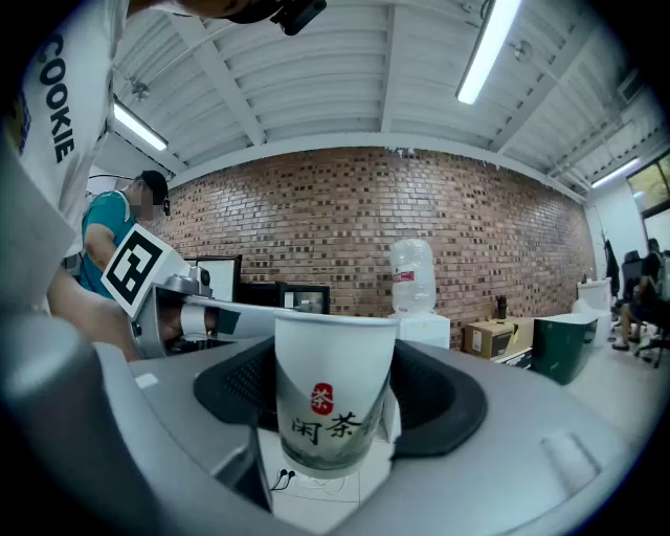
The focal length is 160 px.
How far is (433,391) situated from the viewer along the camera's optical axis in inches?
1.75

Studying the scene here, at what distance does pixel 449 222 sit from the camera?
1207mm

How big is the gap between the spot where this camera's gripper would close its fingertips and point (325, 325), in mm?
52

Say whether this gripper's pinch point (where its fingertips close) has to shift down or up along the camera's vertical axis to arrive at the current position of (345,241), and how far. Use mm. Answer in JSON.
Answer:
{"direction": "up", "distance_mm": 248}

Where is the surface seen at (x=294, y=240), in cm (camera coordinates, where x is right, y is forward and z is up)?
(-34.3, 129.4, 21.3)

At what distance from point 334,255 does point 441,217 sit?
1.009m

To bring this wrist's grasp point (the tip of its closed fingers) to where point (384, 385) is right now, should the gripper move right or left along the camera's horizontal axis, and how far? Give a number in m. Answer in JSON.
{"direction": "right", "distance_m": 0.032}

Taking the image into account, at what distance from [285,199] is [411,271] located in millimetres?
1221

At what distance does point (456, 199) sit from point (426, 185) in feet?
1.084

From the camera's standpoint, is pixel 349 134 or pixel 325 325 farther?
pixel 349 134

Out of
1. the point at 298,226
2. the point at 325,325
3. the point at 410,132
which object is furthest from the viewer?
the point at 410,132

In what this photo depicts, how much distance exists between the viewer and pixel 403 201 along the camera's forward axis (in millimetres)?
1267

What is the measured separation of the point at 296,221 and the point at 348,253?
527mm

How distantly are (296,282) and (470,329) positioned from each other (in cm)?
144.5

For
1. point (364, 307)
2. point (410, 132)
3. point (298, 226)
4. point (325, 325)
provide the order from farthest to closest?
point (410, 132)
point (298, 226)
point (364, 307)
point (325, 325)

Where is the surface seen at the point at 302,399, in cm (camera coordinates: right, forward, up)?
(-1.6, 6.2, -6.4)

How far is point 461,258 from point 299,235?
4.602 ft

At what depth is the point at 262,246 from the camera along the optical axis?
1.312m

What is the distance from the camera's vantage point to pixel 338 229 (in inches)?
50.22

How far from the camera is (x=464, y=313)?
1090 millimetres

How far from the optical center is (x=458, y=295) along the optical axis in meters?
1.117

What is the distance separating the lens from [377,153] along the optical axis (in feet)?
4.474

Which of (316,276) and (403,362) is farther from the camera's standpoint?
(316,276)

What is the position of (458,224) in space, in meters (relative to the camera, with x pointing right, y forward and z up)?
(1.104, 1.198, 0.371)

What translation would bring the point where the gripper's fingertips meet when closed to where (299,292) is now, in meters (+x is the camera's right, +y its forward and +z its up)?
(-0.208, 0.826, -0.110)

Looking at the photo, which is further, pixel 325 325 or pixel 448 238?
pixel 448 238

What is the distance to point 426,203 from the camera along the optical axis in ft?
4.097
